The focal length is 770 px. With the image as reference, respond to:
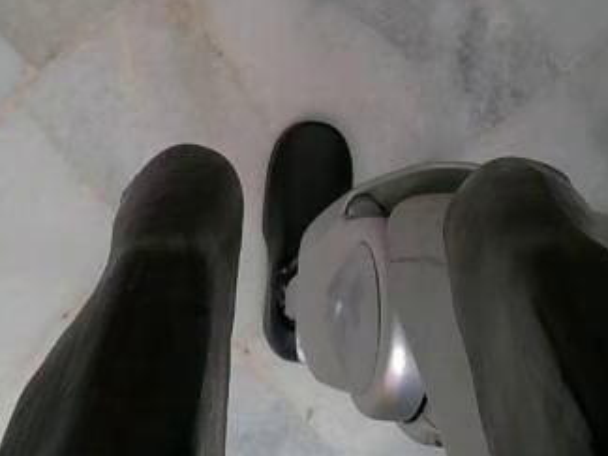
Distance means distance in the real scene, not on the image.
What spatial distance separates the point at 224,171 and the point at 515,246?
3.8 cm

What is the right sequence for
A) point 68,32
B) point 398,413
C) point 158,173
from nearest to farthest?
point 158,173, point 398,413, point 68,32

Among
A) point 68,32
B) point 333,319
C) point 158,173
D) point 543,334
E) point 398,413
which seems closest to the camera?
point 543,334

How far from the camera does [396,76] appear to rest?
0.617 meters

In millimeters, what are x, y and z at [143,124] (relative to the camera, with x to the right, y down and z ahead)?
(-130, -84, 608)

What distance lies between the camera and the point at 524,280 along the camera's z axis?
0.077 m

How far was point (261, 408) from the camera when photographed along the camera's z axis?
0.655m

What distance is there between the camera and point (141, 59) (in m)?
0.599

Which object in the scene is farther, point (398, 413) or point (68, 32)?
point (68, 32)

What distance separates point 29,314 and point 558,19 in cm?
50.2

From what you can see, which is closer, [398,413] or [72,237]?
[398,413]

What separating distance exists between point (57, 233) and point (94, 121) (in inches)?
3.85

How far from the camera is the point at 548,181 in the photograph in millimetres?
95

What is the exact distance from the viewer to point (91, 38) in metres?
0.592

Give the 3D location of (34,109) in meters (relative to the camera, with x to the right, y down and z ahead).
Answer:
(-0.217, -0.095, 0.599)

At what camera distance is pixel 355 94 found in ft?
2.026

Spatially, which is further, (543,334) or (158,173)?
(158,173)

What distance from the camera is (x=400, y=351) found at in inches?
11.46

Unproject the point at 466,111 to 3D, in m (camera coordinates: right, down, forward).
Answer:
(0.135, -0.097, 0.626)

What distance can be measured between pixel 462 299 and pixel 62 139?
0.555m

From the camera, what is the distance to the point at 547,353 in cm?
7.0

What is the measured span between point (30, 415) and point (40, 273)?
0.592 metres

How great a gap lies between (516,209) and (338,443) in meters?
0.608
